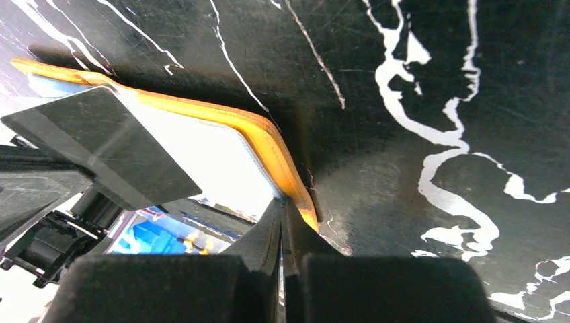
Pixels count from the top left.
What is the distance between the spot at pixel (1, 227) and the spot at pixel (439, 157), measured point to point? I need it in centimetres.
20.2 cm
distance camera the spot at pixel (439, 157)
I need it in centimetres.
7.6 cm
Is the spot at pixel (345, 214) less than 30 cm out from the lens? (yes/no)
Yes
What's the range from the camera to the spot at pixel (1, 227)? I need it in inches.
5.8 in
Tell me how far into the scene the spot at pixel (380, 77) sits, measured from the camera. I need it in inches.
2.5 in
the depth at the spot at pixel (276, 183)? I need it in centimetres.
11.9 cm
